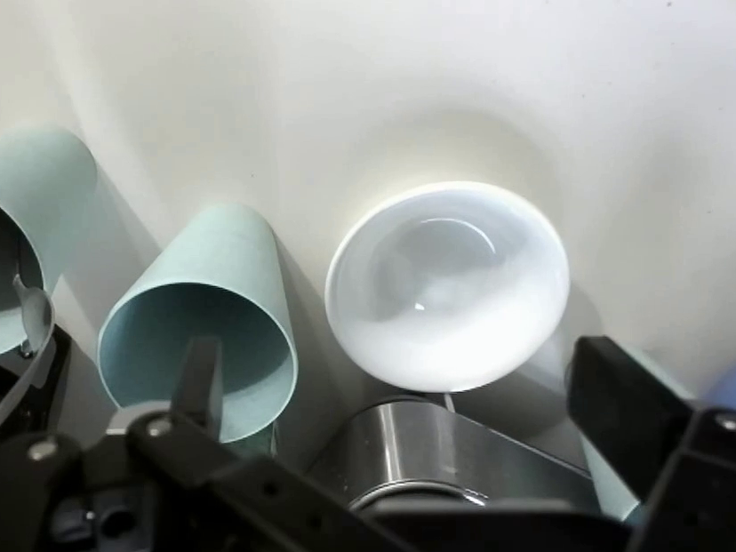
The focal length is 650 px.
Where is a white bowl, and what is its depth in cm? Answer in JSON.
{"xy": [448, 292], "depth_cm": 40.0}
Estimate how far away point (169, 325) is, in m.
0.339
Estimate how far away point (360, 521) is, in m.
0.085
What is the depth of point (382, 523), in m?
0.093
